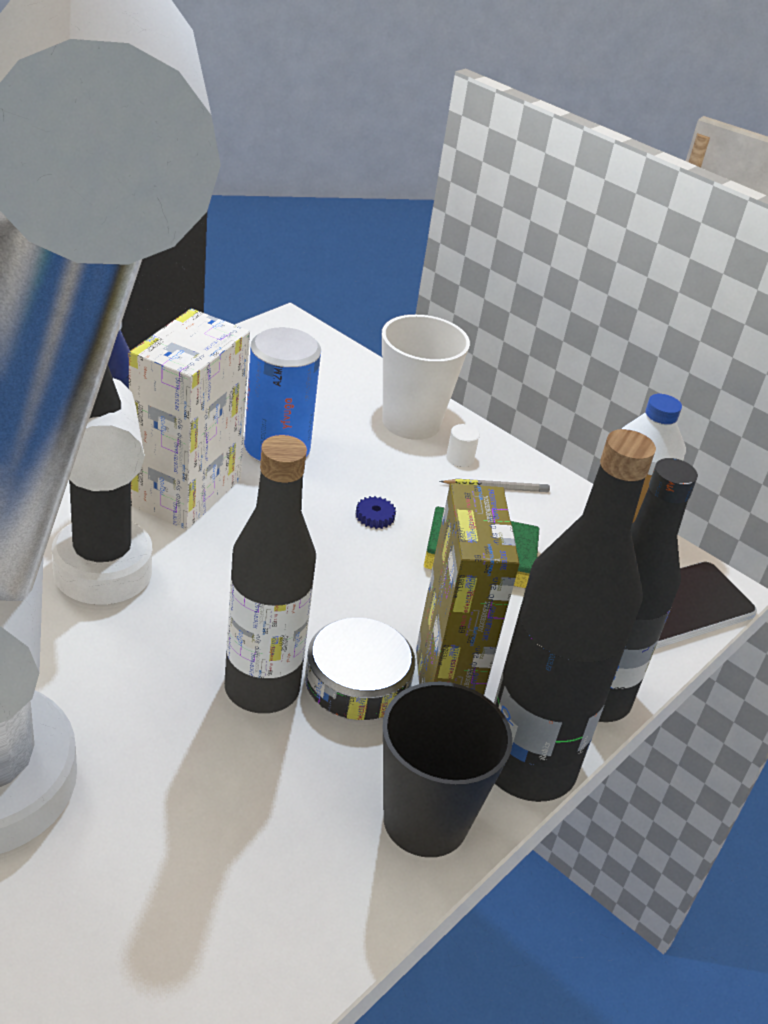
Need to know how much deeper point (384, 347) is than the box at (468, 588).
=> Around 0.342 meters.
How far does the camera sit from the can at (358, 668)?
=> Around 0.901 meters.
Is the pencil at (502, 483) less than 2 meters away from where the picture was taken? Write 1 for yes and 0 for no.
=> 1
please estimate depth for the cup at (442, 749)
=> Around 0.841 meters.
Camera-to-point (215, 759) range?
=> Around 0.860 meters.
Looking at this photo, what's the depth of point (466, 316)?
=> Around 1.571 meters.
How far is it from point (466, 316) over to the pencil at (502, 483)?
=> Around 0.477 meters.
Estimate how far from the lens point (673, 504) is.
=> Around 0.817 meters.
